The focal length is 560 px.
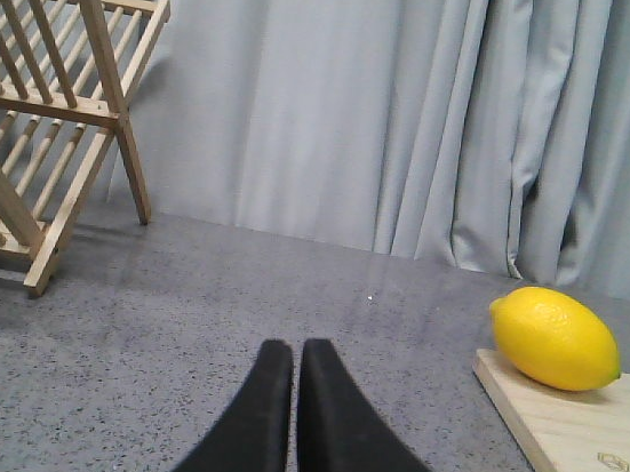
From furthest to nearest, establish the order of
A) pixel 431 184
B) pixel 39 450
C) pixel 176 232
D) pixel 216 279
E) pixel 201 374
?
pixel 431 184, pixel 176 232, pixel 216 279, pixel 201 374, pixel 39 450

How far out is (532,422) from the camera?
36.1cm

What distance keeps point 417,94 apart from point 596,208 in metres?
0.28

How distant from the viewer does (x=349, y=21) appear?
0.72 meters

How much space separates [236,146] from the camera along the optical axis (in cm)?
76.9

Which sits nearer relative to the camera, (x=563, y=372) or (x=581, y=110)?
(x=563, y=372)

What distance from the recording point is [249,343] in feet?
1.43

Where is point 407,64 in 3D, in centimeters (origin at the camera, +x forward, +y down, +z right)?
(75.3, -22.9, 12.4)

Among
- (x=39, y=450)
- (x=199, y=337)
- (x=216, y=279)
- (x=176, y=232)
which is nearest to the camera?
(x=39, y=450)

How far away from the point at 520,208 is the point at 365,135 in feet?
0.74

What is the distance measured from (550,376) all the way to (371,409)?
1.167ft

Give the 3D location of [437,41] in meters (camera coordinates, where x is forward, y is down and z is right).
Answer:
(0.712, -0.245, 0.154)

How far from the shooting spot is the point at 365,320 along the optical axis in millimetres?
528

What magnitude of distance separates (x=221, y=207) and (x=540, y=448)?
54.2cm

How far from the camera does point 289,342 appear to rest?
441mm

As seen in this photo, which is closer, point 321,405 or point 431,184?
point 321,405

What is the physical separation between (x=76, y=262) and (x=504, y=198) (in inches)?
20.87

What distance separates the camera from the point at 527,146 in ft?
2.39

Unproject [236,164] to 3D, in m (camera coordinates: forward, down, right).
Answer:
(0.776, -0.100, -0.110)

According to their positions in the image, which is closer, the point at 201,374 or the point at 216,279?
the point at 201,374

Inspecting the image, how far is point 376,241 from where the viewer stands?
0.80 m

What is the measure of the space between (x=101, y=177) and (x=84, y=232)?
16.1 centimetres

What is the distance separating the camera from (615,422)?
38.3cm
